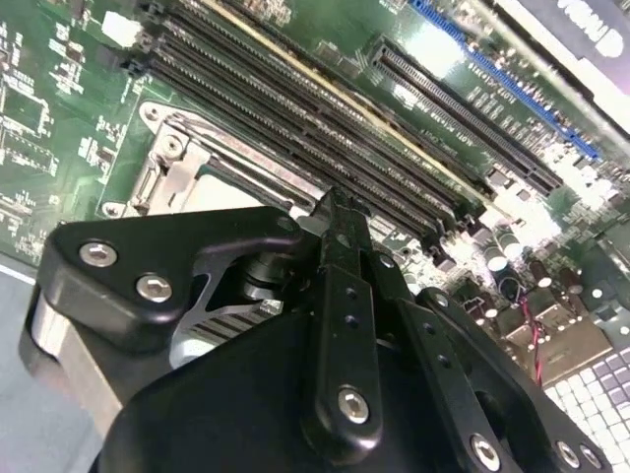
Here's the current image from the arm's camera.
Tell me the distance from the camera to the spot at pixel [505, 282]. Round it.
Answer: 18 centimeters
What's the distance from my viewpoint to the spot at pixel [258, 279]? Round it.
Answer: 11 centimeters
Need depth of the spot at pixel [533, 188] from the camera. Round it.
Answer: 16 centimeters
Figure out whether the spot at pixel [161, 118] or the spot at pixel [159, 17] is nearer the camera.
Answer: The spot at pixel [159, 17]
